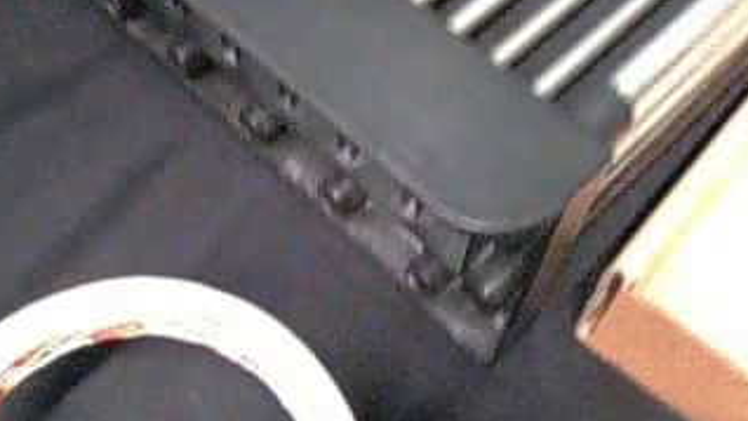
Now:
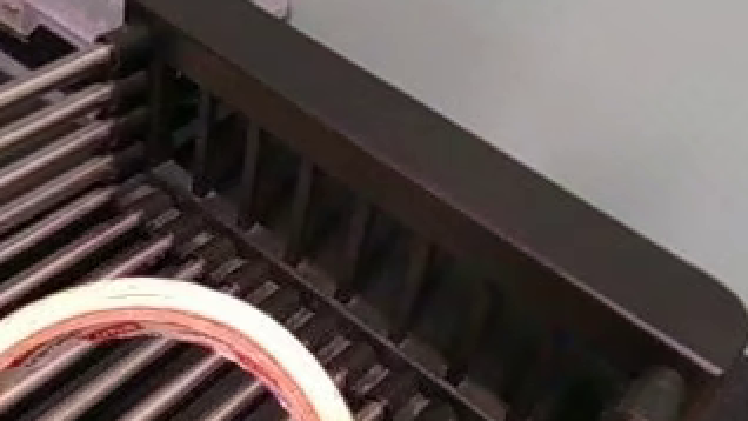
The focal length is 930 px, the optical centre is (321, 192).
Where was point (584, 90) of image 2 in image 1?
out of view
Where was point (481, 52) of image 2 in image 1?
out of view
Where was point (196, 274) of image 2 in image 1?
out of view
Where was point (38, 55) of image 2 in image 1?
out of view
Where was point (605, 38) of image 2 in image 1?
out of view
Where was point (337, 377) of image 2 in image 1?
out of view
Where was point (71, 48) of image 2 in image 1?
out of view
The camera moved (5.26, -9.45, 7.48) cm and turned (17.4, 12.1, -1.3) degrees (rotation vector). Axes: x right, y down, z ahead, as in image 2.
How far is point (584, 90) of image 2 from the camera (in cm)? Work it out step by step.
Match in image 1: out of view, so can't triangulate
Estimated depth: about 33.8 cm
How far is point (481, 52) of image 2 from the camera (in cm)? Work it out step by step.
Match in image 1: out of view, so can't triangulate
Estimated depth: about 35.9 cm
